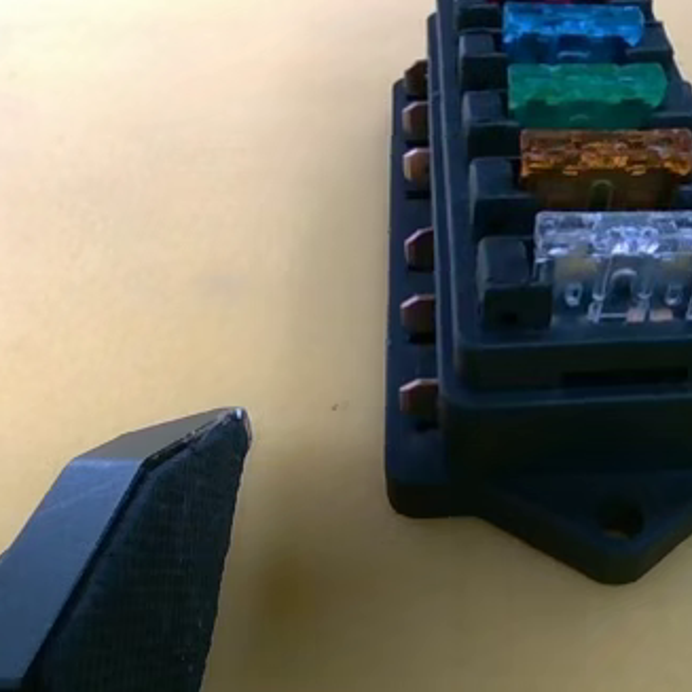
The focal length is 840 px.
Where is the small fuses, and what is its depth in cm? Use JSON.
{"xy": [589, 100], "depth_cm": 11.1}
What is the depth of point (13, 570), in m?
0.06
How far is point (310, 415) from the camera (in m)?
0.12
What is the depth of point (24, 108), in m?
0.18
